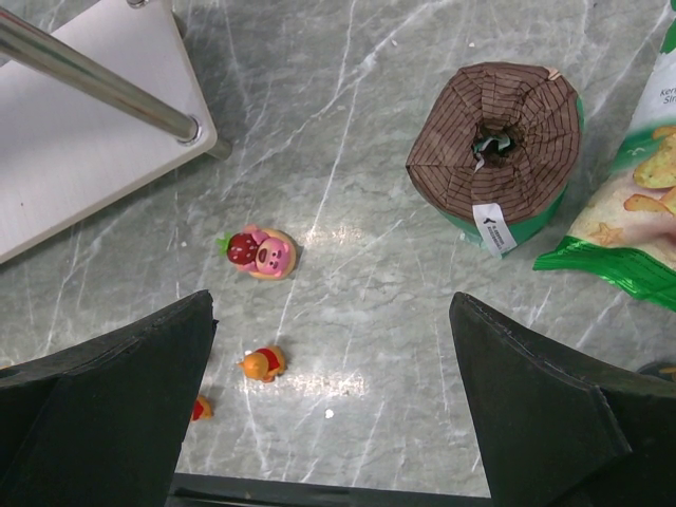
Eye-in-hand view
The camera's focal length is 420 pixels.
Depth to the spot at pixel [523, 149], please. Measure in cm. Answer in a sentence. The camera sees the spot at pixel [523, 149] at a depth of 28.5cm.
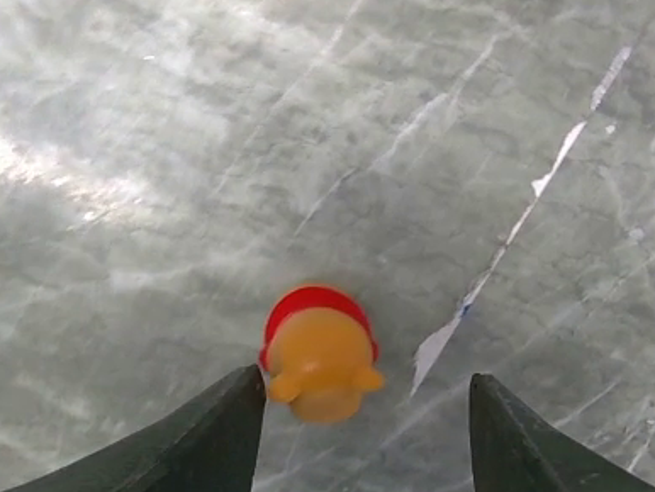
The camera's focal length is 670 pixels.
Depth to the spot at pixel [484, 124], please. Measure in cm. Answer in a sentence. The camera sees the spot at pixel [484, 124] at a depth of 17.7cm.
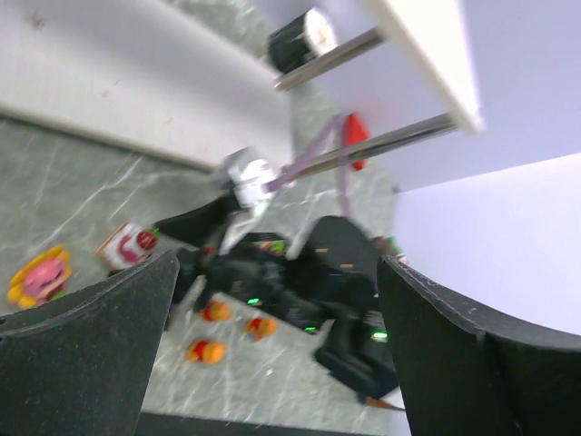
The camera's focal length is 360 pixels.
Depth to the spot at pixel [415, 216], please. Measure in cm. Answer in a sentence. The camera sees the spot at pixel [415, 216] at a depth of 107.4cm.
